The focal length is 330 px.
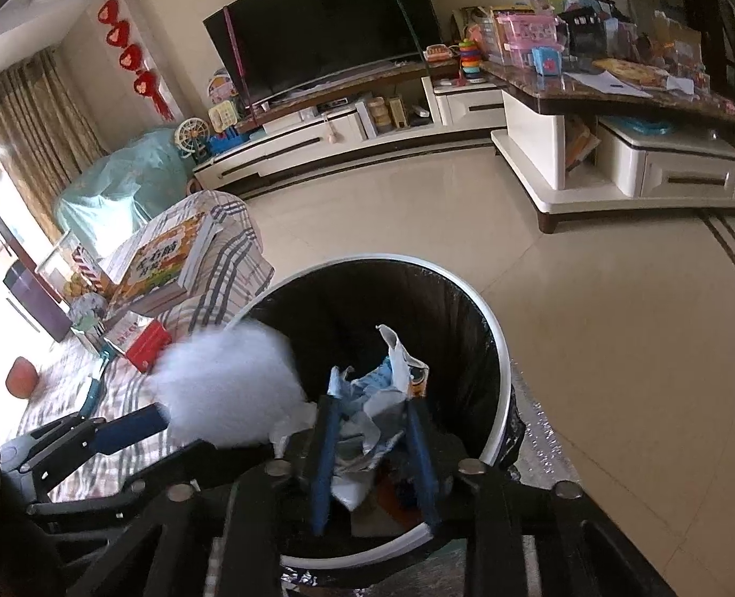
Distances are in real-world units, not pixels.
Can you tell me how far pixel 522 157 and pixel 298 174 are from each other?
1251mm

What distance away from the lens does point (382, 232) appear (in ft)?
3.975

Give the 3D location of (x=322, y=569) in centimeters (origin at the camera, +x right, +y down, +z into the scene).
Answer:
(-1.9, 11.4, 10.3)

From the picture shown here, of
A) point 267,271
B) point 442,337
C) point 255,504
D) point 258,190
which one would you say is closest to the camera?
point 255,504

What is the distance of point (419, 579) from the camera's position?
0.923ft

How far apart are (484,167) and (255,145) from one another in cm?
125.8

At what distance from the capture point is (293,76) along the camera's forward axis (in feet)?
5.011

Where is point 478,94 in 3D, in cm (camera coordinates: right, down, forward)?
(53.1, -99.3, 130.0)

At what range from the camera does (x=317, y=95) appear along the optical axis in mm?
1482

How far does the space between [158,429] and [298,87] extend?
1938mm

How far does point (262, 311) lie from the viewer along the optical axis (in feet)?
0.802

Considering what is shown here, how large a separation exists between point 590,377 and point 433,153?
133.4 cm

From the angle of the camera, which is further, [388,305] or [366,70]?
[366,70]

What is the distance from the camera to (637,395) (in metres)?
0.519

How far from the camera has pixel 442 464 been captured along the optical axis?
7.8cm

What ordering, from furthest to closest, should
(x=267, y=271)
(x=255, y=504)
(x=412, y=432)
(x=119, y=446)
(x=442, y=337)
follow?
1. (x=267, y=271)
2. (x=442, y=337)
3. (x=119, y=446)
4. (x=412, y=432)
5. (x=255, y=504)

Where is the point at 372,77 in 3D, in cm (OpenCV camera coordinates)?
(2.8, -112.7, 139.6)

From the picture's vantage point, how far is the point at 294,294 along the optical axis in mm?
249

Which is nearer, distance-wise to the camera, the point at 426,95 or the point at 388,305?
the point at 388,305

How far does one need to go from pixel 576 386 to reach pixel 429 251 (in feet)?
2.070

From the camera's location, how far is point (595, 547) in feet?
0.141

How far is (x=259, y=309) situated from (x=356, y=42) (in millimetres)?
1754
